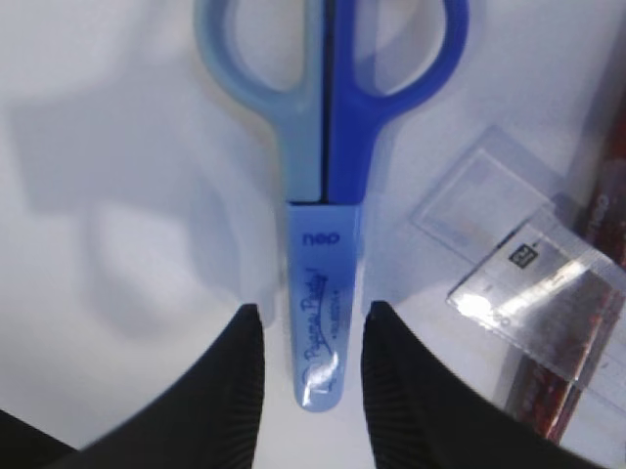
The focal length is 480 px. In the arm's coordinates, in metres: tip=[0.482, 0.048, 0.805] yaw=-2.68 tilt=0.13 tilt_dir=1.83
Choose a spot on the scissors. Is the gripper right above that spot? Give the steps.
Scissors: at (327, 121)
Where the gripper would land: (310, 312)
Offset right in the image: about 0.003 m
Offset up in the image: about 0.049 m
Image right, in the arm's axes = (cos(yaw), sin(yaw)) = (cos(-2.68), sin(-2.68)) = (-0.895, -0.445)
Image up, in the arm's axes = (-sin(yaw), cos(yaw)) = (0.445, -0.895)
Move = offset right * image right + offset up * image up = 0.003 * (-0.895, -0.445) + 0.049 * (0.445, -0.895) = (0.019, -0.045) m
New position = tip + move = (0.482, 0.048) + (0.019, -0.045) = (0.501, 0.003) m
Length of the move = sqrt(0.019^2 + (-0.045)^2) = 0.049 m
Lined up (within 0.02 m)? 0.049 >= 0.02, so no
